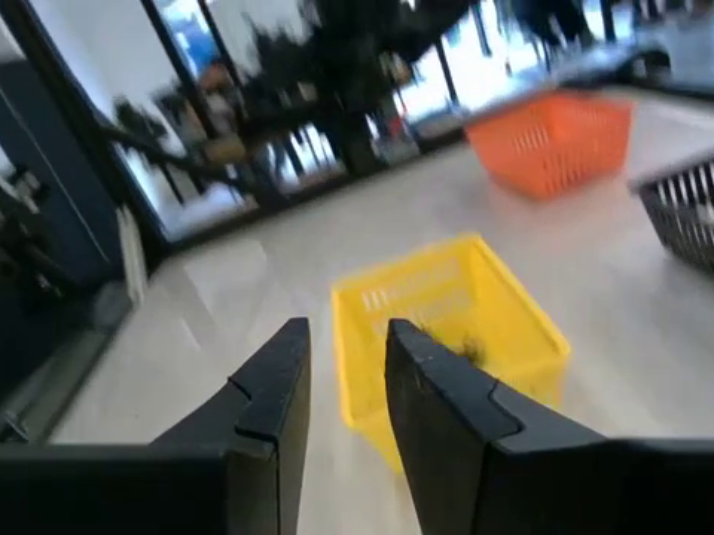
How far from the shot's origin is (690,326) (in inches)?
11.21

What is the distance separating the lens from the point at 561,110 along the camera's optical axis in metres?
0.570

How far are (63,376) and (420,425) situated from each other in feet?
2.048

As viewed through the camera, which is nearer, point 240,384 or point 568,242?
point 240,384

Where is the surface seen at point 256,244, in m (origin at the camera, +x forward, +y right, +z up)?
(0.723, -0.153, 0.035)

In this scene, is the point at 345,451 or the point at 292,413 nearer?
the point at 292,413

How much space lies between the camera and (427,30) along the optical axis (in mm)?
553

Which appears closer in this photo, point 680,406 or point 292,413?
point 292,413

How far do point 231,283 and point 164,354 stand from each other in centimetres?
14.4

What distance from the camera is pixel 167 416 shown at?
40.7 centimetres

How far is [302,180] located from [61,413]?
489 mm

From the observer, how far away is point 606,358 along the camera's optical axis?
28.4 cm

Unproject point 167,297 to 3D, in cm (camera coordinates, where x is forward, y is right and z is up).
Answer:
(67.0, -27.1, -4.3)

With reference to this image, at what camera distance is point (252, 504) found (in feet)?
0.137

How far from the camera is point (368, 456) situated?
281 mm

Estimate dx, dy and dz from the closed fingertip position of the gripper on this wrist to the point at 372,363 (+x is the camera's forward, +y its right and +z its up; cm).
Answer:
(22.9, 1.0, -4.8)

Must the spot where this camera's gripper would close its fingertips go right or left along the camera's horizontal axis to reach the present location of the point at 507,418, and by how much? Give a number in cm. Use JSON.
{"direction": "right", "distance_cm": 2.0}

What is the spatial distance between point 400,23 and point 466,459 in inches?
22.90

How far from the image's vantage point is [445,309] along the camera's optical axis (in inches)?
14.59

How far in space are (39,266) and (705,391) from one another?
888 mm

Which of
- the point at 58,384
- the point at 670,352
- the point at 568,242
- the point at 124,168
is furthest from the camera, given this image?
the point at 124,168

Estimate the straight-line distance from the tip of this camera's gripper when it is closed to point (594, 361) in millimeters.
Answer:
223

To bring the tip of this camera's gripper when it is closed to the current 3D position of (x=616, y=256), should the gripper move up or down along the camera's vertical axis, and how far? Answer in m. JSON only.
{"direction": "up", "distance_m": 0.026}

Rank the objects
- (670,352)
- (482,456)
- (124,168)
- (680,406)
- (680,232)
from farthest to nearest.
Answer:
1. (124,168)
2. (680,232)
3. (670,352)
4. (680,406)
5. (482,456)

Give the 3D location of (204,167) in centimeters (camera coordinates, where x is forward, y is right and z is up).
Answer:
(76.2, -24.7, 16.2)

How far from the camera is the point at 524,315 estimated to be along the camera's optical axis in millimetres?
277

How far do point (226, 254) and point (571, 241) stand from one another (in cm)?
49.8
